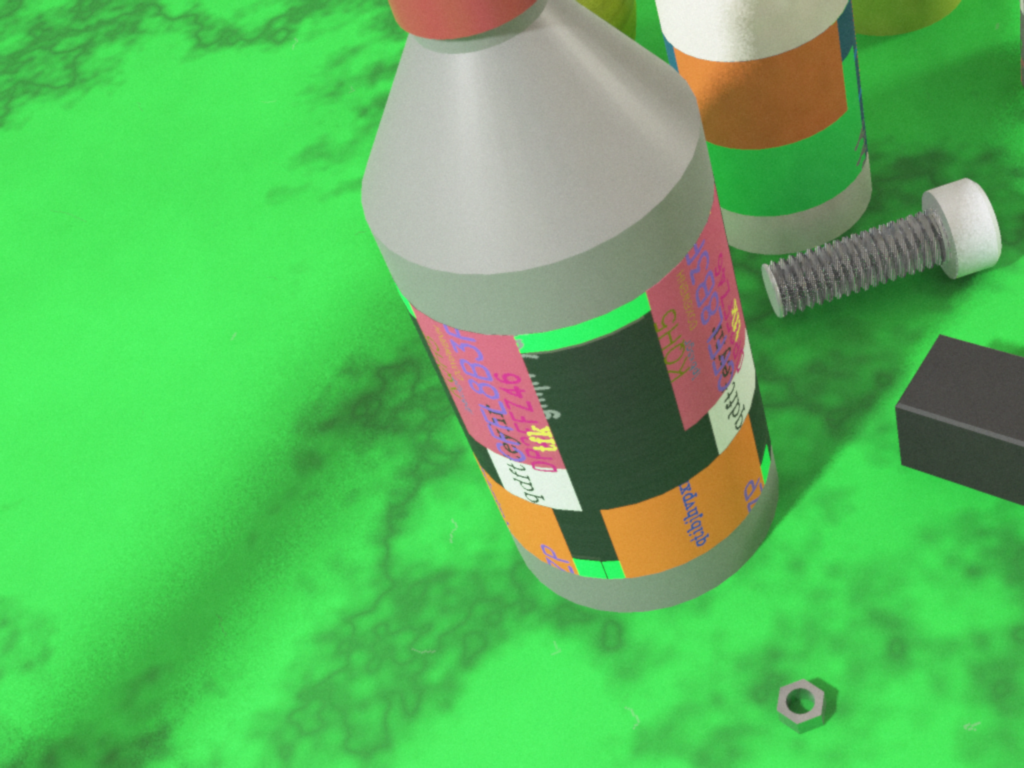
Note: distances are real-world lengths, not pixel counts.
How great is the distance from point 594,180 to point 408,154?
1.40 inches

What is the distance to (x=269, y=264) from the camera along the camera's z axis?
1.538 ft

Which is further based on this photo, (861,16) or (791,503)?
(861,16)

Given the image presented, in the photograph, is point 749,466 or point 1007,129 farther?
point 1007,129

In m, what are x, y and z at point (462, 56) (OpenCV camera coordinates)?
(-0.009, -0.058, 0.249)

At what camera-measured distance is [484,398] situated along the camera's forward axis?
292mm

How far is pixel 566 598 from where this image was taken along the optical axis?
349 millimetres

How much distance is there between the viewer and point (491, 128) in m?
0.251

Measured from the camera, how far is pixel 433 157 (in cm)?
25.8

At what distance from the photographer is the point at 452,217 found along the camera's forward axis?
25.9 centimetres

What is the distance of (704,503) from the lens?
31.8 cm

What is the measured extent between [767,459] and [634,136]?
109 mm

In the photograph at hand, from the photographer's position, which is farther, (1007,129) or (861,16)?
(861,16)

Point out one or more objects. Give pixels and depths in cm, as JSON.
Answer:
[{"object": "nut", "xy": [795, 695], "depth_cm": 31.3}]

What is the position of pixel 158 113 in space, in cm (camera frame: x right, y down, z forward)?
(-13.8, -10.6, 55.0)

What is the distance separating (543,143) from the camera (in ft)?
0.826

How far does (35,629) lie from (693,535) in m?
0.189
